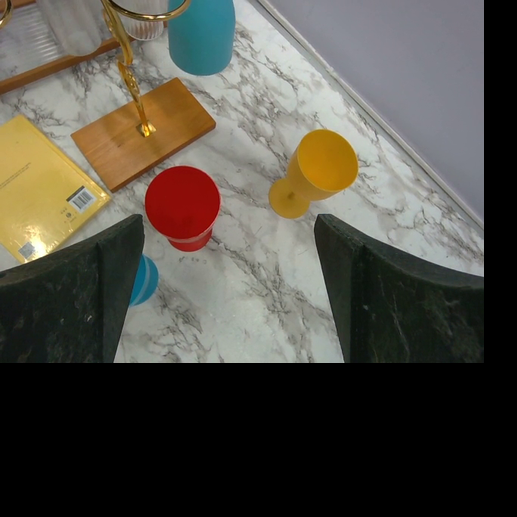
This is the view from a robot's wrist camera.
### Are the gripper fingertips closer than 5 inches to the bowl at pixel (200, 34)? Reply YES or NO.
NO

